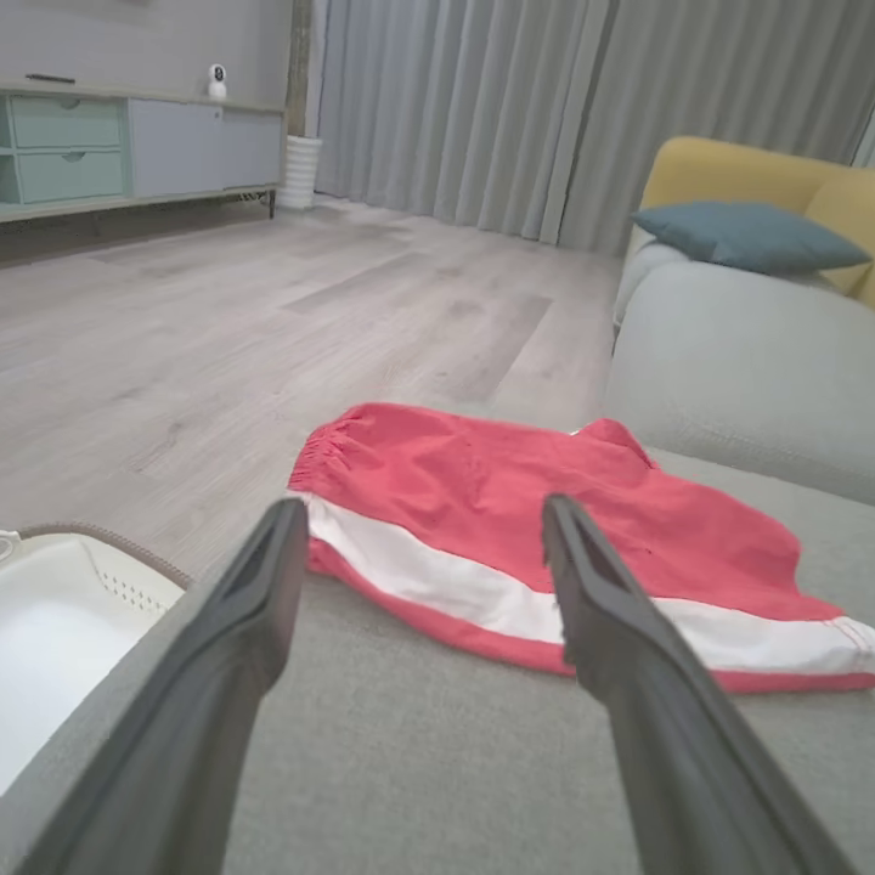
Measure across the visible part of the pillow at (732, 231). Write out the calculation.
True size ≈ 63.3 cm
Edges: (638, 212), (869, 260)
Size in the image = √((869 - 638)² + (260 - 212)²) = 236 px
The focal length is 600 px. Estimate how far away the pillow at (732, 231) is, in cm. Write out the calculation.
Distance from the camera = focal length · true size / size in the image = 600 · 63.3 / 236 = 160.9 cm
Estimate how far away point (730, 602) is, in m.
0.296
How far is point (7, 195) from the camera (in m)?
1.704
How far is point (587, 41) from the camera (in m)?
3.144
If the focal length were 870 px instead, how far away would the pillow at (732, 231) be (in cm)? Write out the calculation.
Distance from the camera = focal length · true size / size in the image = 870 · 63.3 / 236 = 233.4 cm
